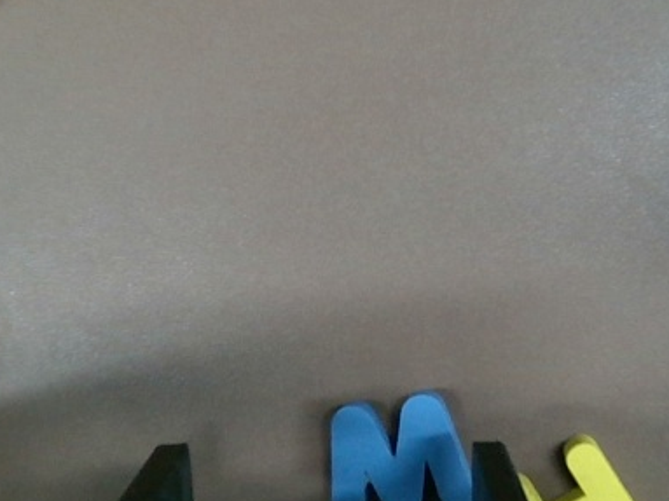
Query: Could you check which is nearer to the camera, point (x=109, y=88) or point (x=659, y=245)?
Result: Point (x=659, y=245)
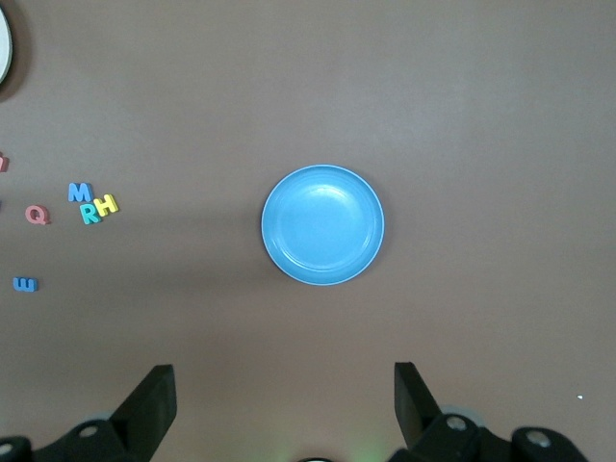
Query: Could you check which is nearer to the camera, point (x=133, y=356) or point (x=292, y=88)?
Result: Point (x=292, y=88)
